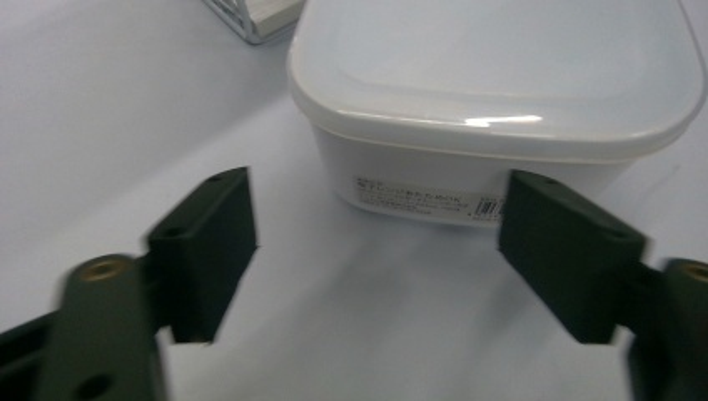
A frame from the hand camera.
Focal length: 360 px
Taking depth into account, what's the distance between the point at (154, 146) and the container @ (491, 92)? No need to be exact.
Roughly 16cm.

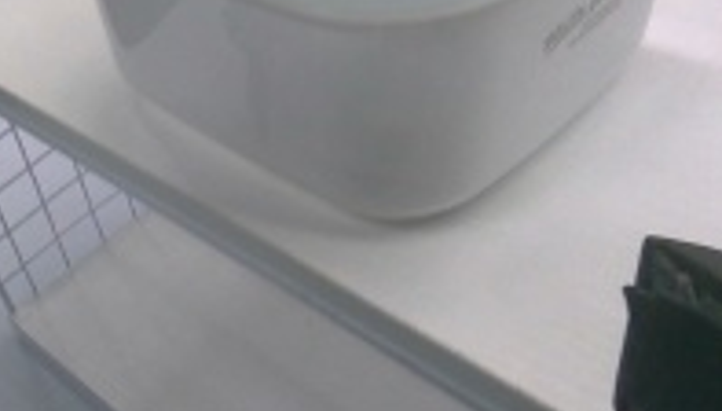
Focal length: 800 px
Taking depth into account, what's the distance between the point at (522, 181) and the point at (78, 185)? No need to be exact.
Roughly 37cm.

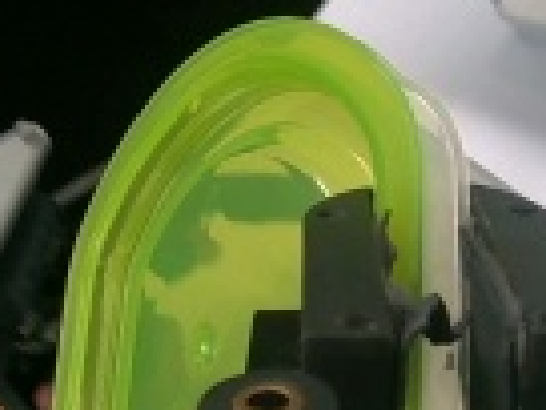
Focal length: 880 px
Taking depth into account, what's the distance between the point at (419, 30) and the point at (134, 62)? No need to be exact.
Roughly 77cm.

